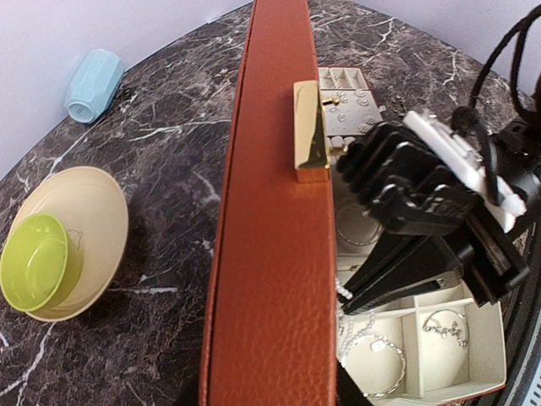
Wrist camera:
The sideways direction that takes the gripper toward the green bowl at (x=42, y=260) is left.
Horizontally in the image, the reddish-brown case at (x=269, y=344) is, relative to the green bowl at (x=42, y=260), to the right.
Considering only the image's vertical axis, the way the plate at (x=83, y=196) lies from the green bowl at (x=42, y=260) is up.
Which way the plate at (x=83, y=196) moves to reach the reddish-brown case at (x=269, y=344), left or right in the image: right.
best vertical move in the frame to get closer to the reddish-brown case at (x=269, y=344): up
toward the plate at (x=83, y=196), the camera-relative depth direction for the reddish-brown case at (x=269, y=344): farther
